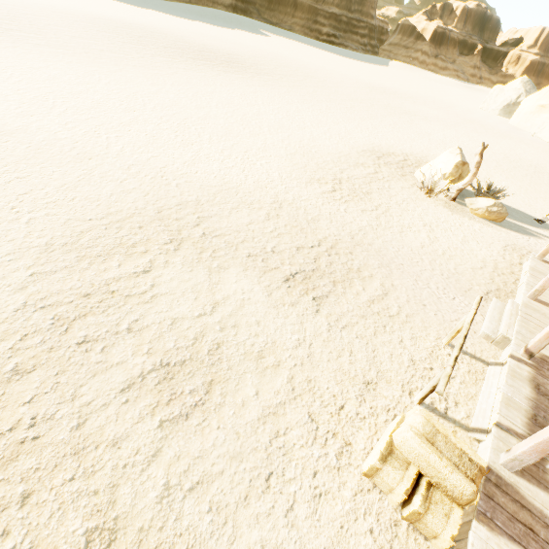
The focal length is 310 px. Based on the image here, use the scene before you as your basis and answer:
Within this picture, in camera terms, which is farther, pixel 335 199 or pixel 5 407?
pixel 335 199

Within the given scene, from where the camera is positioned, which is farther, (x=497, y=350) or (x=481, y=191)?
(x=481, y=191)

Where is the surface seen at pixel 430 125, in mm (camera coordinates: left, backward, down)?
(-12721, -25302, -12069)

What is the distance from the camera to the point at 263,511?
3597 millimetres

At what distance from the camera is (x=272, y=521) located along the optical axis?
3.54m

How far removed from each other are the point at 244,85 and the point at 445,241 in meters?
18.4

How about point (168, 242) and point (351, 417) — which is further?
point (168, 242)

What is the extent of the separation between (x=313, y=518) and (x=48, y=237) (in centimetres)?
675

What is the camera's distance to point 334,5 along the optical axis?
7682cm

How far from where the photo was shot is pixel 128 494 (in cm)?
347

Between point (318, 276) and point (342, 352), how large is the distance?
6.82ft

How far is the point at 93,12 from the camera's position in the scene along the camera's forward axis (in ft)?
113

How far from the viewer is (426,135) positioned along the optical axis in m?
21.9

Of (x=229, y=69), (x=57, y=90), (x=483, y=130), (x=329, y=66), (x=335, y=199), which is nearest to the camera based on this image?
(x=335, y=199)

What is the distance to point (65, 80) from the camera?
563 inches

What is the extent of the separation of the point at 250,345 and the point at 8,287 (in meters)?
4.16

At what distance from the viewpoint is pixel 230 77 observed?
75.4ft

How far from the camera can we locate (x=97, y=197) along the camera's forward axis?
775 cm

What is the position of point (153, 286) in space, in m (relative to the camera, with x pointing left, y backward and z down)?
(2.30, -5.91, 0.22)

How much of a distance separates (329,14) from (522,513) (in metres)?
99.2

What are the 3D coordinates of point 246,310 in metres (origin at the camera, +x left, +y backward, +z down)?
(0.54, -5.93, 0.69)

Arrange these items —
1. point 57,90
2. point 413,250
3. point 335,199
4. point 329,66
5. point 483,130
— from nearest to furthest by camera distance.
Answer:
point 413,250 < point 335,199 < point 57,90 < point 483,130 < point 329,66

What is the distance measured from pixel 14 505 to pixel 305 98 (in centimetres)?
2535
